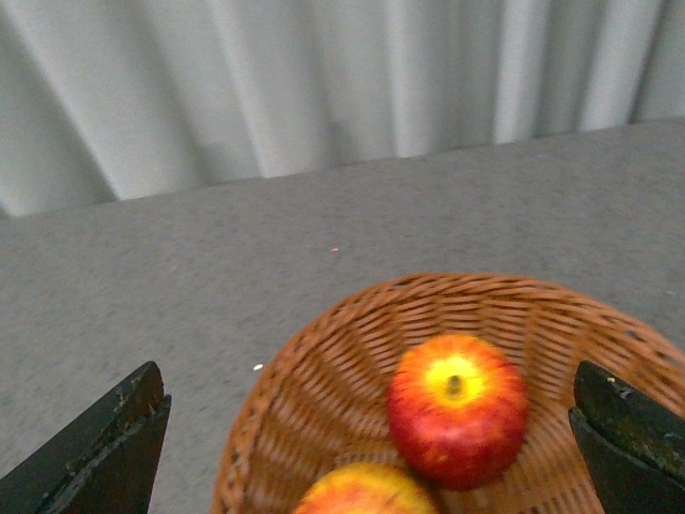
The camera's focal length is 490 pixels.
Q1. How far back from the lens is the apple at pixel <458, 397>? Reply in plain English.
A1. I'd say 22.6 centimeters.

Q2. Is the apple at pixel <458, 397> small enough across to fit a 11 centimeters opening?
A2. Yes.

